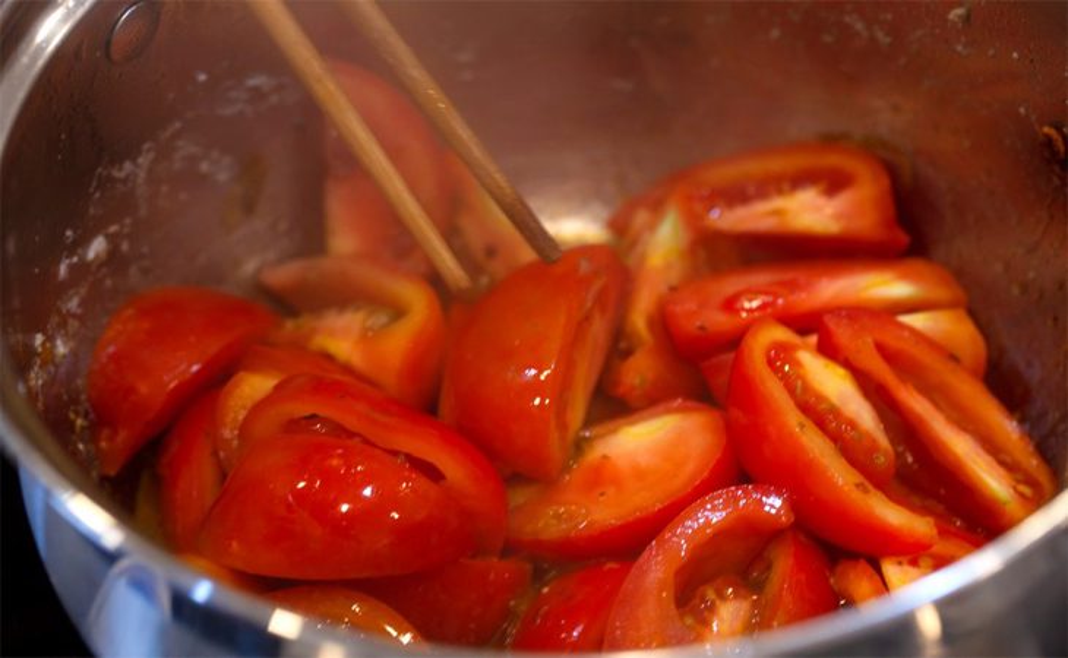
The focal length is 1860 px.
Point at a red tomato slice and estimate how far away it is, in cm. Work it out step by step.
Position in the image: (799, 297)
Opposite edges: (664, 318), (951, 277)
Apparent size = sqrt((951 - 664)^2 + (318 - 277)^2) = 290 px
True size: about 6.2 cm
Depth = focal length * true size / apparent size = 1860 * 6.2 / 290 = 39.8 cm
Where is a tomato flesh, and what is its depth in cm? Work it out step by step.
Position in the image: (332, 513)
Opposite edges: (212, 508), (470, 525)
Apparent size = sqrt((470 - 212)^2 + (525 - 508)^2) = 259 px
True size: about 4.8 cm
Depth = focal length * true size / apparent size = 1860 * 4.8 / 259 = 34.5 cm
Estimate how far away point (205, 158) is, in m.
0.43
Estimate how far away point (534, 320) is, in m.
0.38
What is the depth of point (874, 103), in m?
0.43
